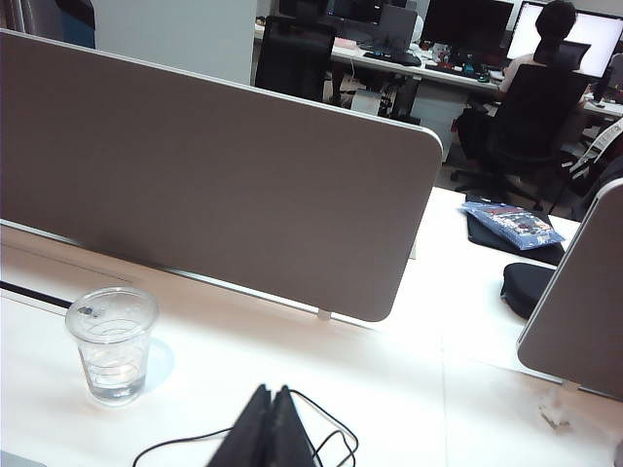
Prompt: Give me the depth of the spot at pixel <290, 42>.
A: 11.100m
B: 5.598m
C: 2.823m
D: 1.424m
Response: C

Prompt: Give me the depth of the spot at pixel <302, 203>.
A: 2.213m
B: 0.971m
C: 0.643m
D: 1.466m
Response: C

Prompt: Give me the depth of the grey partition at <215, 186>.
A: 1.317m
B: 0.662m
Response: B

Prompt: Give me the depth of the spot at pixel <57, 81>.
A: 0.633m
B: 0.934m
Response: A

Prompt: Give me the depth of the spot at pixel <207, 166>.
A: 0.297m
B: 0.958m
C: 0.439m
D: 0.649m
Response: D

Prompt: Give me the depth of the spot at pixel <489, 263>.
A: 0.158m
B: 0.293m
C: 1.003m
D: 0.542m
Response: C

